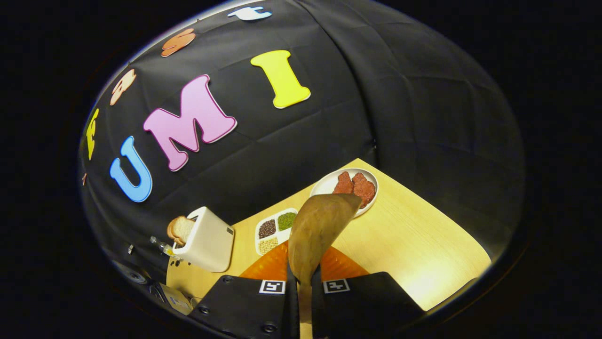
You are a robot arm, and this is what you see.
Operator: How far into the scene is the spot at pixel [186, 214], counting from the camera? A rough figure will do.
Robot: 54 centimetres
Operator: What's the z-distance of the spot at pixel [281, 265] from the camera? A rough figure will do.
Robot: 8 centimetres
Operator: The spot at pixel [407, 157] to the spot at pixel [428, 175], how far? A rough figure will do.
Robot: 17 centimetres
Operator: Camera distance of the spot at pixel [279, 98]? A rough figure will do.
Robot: 52 centimetres
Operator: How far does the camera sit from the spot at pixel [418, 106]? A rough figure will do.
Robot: 45 centimetres
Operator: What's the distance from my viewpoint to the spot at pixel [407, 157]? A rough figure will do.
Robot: 65 centimetres
